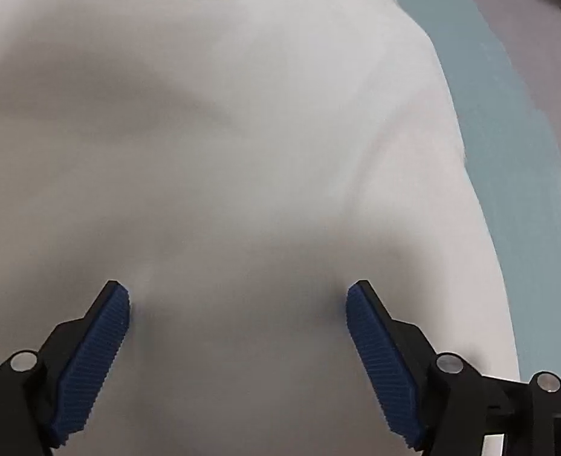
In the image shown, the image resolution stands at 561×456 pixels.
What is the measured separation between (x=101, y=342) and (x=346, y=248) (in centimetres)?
10.0

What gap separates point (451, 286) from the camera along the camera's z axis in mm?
152

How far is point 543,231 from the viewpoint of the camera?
0.646 ft

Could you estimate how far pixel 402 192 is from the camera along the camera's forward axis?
0.163 m

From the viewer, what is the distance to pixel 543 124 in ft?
0.757

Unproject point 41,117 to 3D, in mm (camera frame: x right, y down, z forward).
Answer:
(-121, -55, 155)

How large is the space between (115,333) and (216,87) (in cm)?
12.2

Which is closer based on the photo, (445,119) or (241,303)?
(241,303)

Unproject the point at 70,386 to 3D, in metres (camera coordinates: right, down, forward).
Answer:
(-0.047, 0.038, 0.071)

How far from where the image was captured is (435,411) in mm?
71

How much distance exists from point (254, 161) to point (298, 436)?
0.386ft

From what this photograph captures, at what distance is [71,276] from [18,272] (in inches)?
1.05

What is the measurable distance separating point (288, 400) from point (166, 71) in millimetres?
160

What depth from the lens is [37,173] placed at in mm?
147

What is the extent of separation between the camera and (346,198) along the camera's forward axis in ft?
0.522

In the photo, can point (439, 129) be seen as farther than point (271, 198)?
Yes

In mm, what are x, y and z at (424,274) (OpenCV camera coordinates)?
(63, 21, 153)

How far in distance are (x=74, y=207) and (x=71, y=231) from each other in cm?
1.2

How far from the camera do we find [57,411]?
62 millimetres

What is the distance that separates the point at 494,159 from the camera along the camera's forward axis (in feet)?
0.705

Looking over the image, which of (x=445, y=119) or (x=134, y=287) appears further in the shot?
(x=445, y=119)
